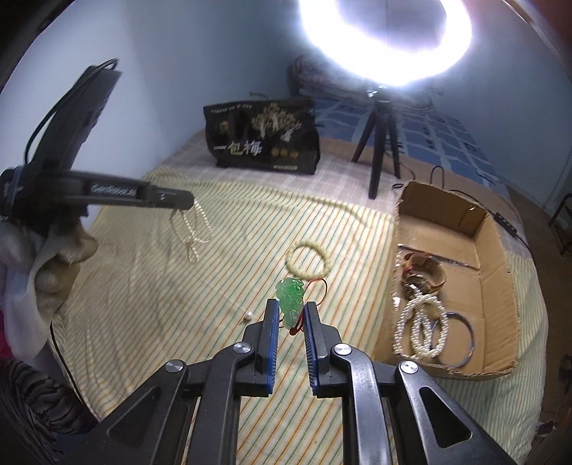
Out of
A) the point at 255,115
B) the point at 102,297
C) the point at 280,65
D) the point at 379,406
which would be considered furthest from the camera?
the point at 280,65

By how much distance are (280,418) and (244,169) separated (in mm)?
438

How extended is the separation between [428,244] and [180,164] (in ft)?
1.869

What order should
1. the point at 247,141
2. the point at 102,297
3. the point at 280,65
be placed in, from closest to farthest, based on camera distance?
the point at 102,297, the point at 247,141, the point at 280,65

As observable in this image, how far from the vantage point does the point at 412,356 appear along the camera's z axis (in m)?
0.183

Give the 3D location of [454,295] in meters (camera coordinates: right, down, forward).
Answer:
(0.220, 0.063, 0.225)

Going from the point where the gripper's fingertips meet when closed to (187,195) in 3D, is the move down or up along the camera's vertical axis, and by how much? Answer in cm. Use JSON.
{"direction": "up", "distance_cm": 8.6}

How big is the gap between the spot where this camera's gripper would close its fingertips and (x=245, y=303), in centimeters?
13.3

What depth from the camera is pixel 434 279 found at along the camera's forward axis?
0.802 ft

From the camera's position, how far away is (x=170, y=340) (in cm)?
22.1

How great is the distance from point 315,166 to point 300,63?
0.852 m

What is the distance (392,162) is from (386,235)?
253 mm

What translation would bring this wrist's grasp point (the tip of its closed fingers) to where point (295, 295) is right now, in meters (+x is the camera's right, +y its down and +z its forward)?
(0.003, -0.009, -0.005)

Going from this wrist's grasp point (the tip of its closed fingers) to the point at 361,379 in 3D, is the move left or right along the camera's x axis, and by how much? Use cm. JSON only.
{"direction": "right", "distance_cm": 2.3}

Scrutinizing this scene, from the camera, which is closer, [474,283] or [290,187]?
[474,283]

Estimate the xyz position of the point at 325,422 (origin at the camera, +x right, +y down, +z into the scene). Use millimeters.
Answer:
(36, 168, 161)

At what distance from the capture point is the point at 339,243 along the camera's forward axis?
298 millimetres

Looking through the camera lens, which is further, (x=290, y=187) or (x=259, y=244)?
(x=290, y=187)

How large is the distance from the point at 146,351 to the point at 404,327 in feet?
1.008

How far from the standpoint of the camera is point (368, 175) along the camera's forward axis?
0.411 metres

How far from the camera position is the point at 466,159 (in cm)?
53.5

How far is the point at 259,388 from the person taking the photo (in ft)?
0.213

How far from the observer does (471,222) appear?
0.888 ft

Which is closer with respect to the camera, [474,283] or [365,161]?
[474,283]

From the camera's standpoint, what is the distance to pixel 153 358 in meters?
0.205

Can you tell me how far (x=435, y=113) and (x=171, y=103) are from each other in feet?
4.555

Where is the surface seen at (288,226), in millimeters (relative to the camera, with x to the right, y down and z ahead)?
(1, -32, 323)
